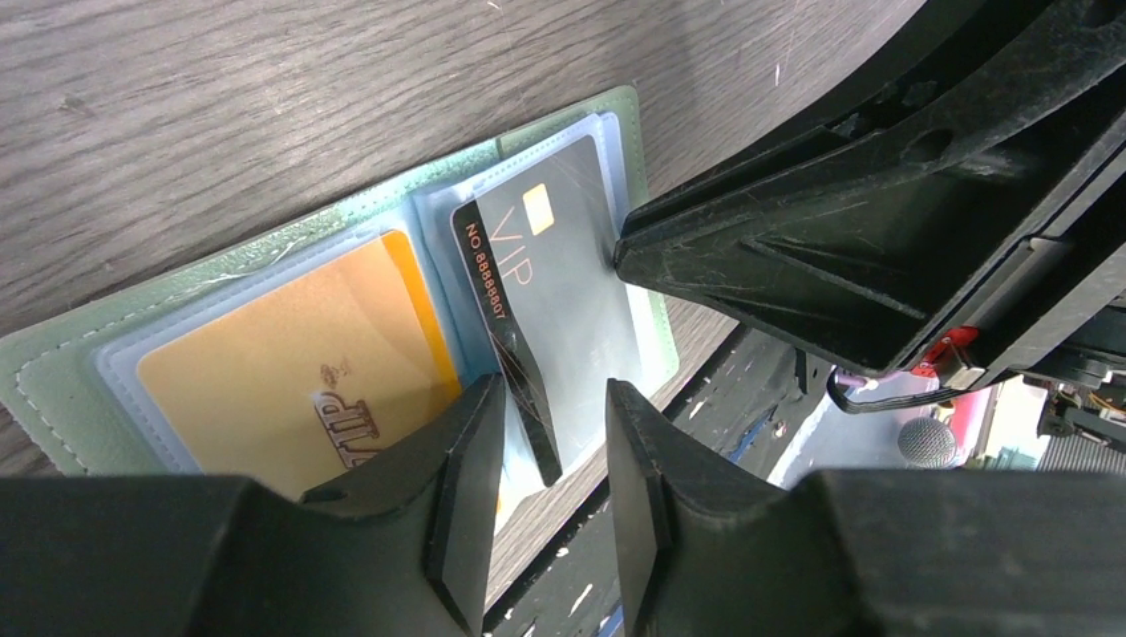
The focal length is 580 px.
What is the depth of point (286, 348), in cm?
11.3
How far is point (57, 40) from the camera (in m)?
0.083
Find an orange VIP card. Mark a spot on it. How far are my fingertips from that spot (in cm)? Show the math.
Where the fingertips would meet: at (550, 391), depth ≈ 14.9 cm
Orange VIP card: at (291, 388), depth ≈ 11.5 cm
Ahead = object depth − fingertip depth = 11.5 − 14.9 = -3.4 cm
Right of the fingertips ≈ -5.2 cm
Down from the fingertips ≈ -0.5 cm
Distance = √(ahead² + right² + down²) = √((-3.4)² + (-5.2)² + (-0.5)²) = 6.2 cm
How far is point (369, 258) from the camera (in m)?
0.121
